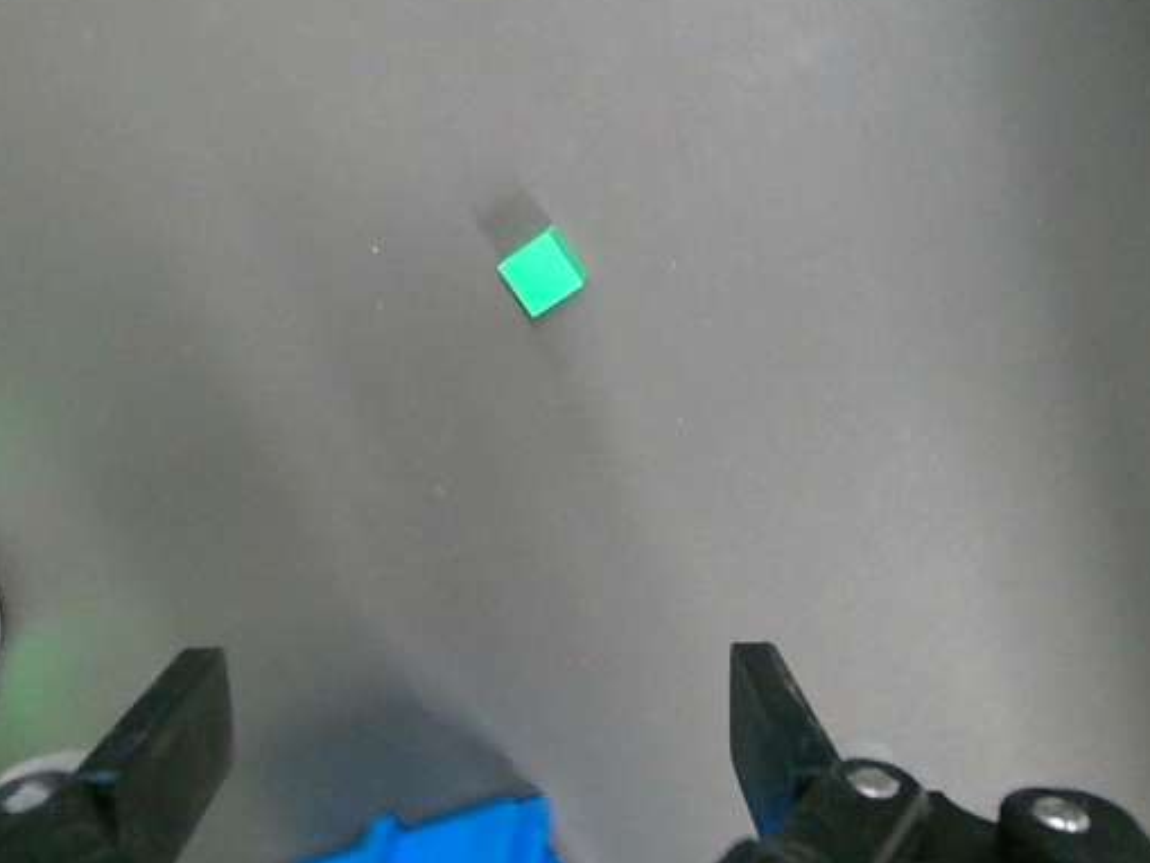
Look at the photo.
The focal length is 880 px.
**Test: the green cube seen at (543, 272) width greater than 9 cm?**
No.

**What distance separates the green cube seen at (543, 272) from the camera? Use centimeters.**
50.9 cm.

